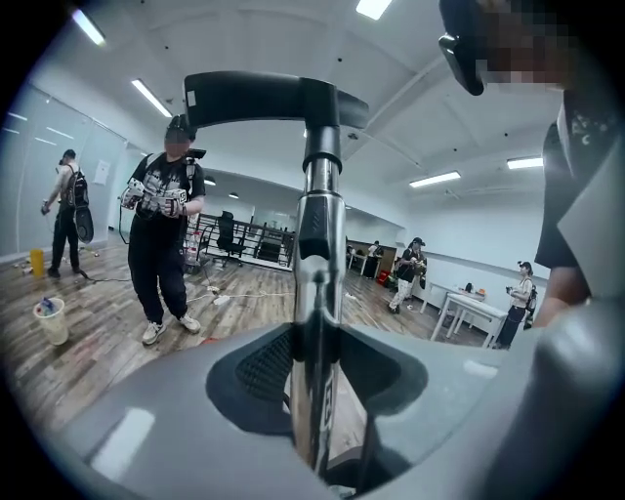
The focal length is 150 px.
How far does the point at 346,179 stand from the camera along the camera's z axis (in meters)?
3.69

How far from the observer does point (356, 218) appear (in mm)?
5700

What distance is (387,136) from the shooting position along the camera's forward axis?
7.786ft

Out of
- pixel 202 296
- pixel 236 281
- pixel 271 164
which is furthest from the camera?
pixel 271 164

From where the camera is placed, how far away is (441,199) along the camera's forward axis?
10.286 feet

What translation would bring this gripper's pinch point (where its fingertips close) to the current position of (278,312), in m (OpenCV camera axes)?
(-0.463, 0.699, 1.641)

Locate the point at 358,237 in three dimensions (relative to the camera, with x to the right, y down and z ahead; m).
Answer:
(1.736, -0.613, 5.688)

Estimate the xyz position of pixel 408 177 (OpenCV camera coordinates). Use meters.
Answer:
(2.500, -2.036, 3.301)

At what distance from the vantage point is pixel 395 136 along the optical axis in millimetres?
2289

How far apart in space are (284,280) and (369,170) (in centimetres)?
365.9

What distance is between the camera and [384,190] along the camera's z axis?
13.023 ft

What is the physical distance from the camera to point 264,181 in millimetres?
3272

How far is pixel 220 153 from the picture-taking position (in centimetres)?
287.7

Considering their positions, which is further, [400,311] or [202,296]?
[400,311]

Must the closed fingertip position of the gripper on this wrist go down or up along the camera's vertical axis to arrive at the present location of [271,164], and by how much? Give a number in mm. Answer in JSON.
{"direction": "up", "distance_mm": 2222}

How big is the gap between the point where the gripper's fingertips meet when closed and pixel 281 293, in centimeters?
237.4

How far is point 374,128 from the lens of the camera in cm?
225.9

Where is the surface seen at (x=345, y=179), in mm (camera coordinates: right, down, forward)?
(810, -1995, 3678)

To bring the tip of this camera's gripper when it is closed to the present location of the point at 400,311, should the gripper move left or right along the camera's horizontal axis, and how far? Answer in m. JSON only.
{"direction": "right", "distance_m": 1.720}

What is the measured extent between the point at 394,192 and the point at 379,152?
1552 mm

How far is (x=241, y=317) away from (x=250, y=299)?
455 mm

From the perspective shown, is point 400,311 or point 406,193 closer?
point 400,311

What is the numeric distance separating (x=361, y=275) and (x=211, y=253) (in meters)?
4.80

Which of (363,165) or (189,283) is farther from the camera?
(363,165)

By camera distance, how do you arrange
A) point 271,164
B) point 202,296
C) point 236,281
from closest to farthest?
point 202,296, point 236,281, point 271,164

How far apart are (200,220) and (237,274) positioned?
6.609 ft

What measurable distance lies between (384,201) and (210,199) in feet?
19.70
